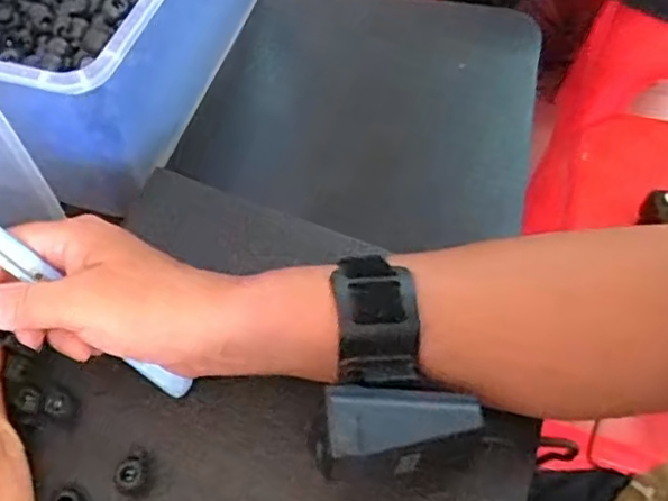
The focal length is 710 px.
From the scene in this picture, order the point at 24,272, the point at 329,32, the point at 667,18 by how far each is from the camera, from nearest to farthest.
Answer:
1. the point at 24,272
2. the point at 329,32
3. the point at 667,18

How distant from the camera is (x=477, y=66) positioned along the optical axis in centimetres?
50.9

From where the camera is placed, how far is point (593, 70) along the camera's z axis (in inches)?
40.25

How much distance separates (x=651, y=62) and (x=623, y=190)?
295 mm

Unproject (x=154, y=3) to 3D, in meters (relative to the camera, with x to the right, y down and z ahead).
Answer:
(-0.090, -0.123, 0.337)

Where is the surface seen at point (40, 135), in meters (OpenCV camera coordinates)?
(-0.156, -0.060, 0.358)

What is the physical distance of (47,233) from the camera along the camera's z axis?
1.093ft

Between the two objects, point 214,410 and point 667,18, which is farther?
point 667,18

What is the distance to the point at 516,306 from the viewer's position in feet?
1.082

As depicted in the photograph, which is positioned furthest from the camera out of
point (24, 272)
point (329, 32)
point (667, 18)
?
point (667, 18)

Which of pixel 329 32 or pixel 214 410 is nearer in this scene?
pixel 214 410

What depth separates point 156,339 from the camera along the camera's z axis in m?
0.315

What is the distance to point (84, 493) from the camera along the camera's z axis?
33.9 centimetres

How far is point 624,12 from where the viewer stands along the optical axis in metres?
0.936

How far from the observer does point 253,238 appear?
1.378 ft

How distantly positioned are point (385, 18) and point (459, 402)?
0.311 m

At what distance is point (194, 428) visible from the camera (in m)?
0.358

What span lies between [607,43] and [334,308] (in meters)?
0.810

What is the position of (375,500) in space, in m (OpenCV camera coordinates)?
(0.017, 0.111, 0.345)

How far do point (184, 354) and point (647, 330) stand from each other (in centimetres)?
19.7

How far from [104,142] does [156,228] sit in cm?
7.5

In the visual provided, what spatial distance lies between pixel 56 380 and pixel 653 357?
0.274 meters
